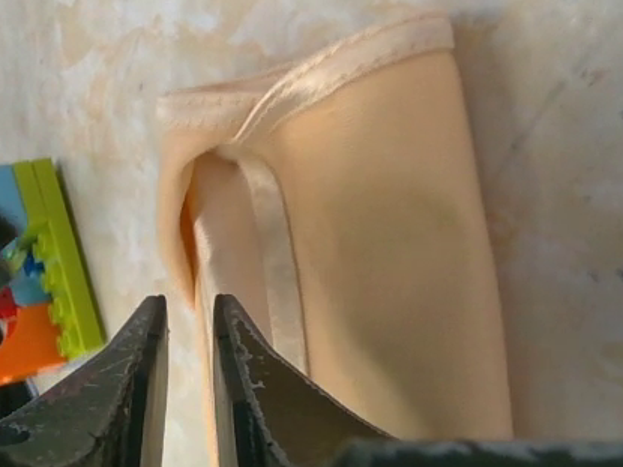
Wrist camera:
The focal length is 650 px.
Of the spot at pixel (188, 14) and the spot at pixel (66, 320), the one sitting further away is the spot at pixel (66, 320).
The distance from the camera to the spot at pixel (140, 29) minus the distance to the spot at pixel (512, 343) comes out to 9 cm.
The spot at pixel (407, 179) appears at a camera distance of 12 cm.
The picture puts the spot at pixel (470, 313) at a depth of 12 cm.
The picture puts the spot at pixel (415, 96) at a depth of 12 cm.
In the real scene, the spot at pixel (407, 179) and the spot at pixel (470, 313) are separated by 3 cm, point to point.
